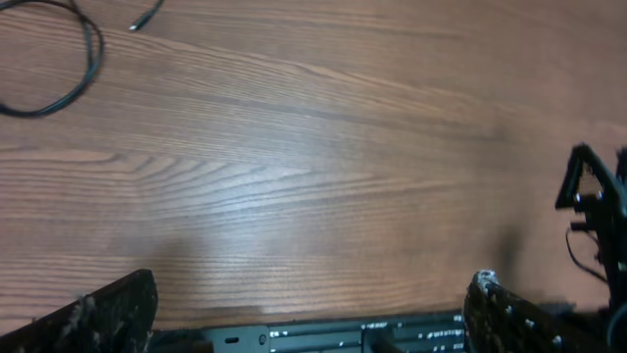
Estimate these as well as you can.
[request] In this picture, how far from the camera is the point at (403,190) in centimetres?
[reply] Roughly 50.7 cm
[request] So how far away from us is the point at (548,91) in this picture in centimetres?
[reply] Roughly 65.9 cm
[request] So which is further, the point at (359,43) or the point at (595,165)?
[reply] The point at (359,43)
